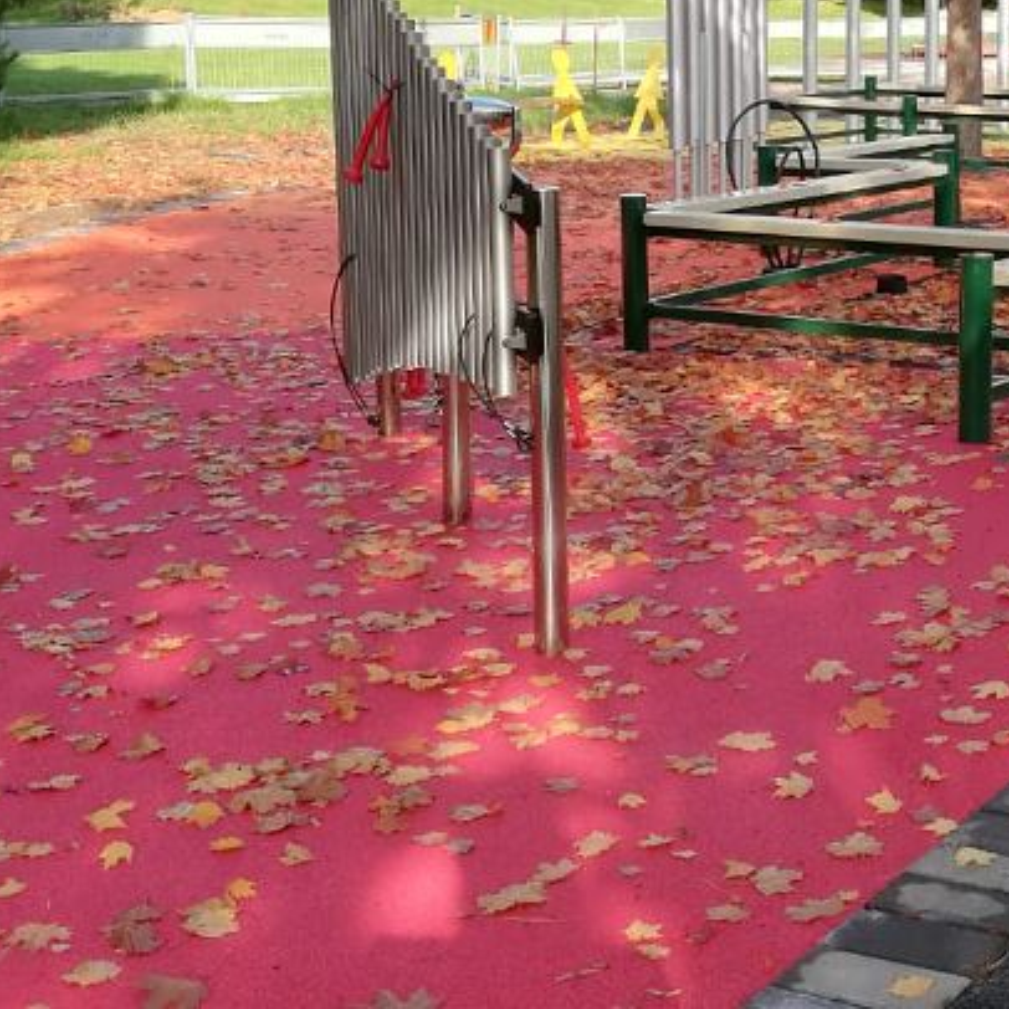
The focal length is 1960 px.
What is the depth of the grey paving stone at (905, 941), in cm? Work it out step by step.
Edge pixels: (844, 927), (995, 957)
Actual size ≈ 28.7 cm
Size in pixels = √((995 − 844)² + (957 − 927)²) = 154 px
Depth = focal length × actual size ÷ size in pixels = 1960 × 28.7 ÷ 154 = 365.3 cm
